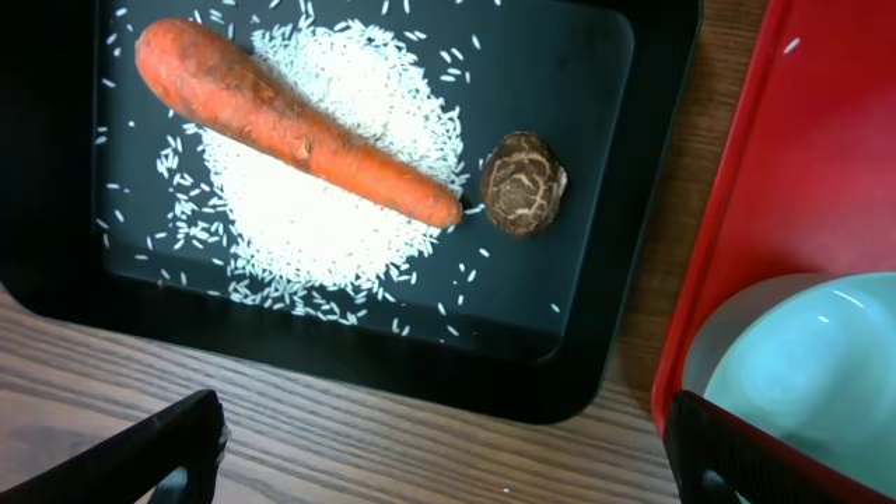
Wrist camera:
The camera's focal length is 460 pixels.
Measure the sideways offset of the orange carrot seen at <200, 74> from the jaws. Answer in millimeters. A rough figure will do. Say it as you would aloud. Ninety-six millimetres to the left
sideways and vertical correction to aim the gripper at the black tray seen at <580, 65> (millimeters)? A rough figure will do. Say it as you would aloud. Fifty-eight millimetres to the right; fifty-nine millimetres up
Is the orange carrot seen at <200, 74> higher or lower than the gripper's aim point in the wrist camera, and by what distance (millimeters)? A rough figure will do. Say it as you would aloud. Fifty-seven millimetres up
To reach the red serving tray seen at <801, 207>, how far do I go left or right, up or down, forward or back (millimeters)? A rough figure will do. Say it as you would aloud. One hundred fifty-seven millimetres to the right; three millimetres up; one hundred eighteen millimetres forward
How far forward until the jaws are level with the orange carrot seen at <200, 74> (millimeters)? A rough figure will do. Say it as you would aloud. One hundred sixteen millimetres
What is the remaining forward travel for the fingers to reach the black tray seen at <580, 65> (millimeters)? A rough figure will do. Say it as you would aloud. One hundred forty-two millimetres
